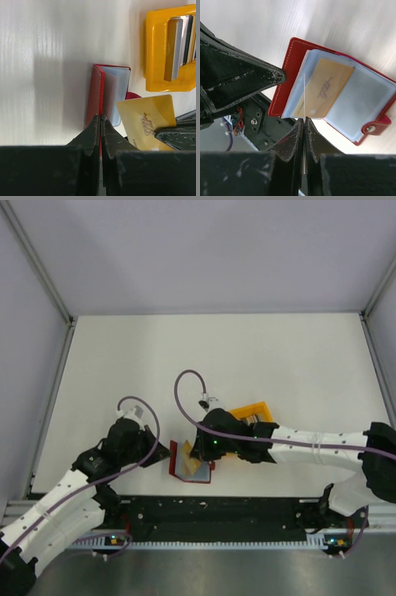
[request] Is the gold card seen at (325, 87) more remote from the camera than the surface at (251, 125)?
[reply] Nope.
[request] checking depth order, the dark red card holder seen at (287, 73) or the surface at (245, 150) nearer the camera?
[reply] The dark red card holder seen at (287, 73).
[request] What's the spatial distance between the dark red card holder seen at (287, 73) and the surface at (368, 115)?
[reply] 12 cm.
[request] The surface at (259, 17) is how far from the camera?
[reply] 29 cm.
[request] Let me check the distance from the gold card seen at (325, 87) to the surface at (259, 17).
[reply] 19 cm.
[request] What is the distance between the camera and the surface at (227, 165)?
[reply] 3 cm.
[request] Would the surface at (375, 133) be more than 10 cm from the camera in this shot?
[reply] Yep.
